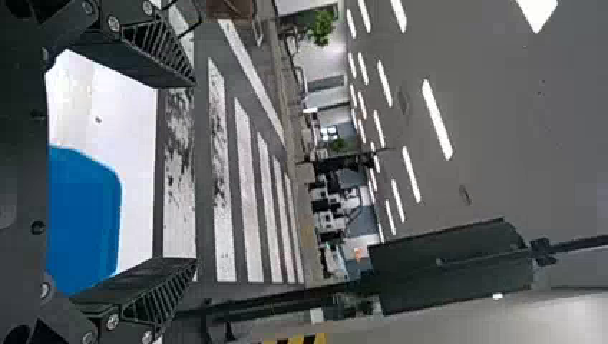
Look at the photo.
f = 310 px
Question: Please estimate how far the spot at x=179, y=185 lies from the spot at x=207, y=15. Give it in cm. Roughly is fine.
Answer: about 117 centimetres

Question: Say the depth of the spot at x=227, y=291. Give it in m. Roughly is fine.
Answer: about 2.56 metres

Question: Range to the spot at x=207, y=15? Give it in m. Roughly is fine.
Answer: about 2.08 metres

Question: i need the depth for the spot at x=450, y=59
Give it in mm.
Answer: about 3780 millimetres

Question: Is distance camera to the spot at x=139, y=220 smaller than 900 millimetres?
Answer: yep

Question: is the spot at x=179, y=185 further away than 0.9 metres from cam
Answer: yep

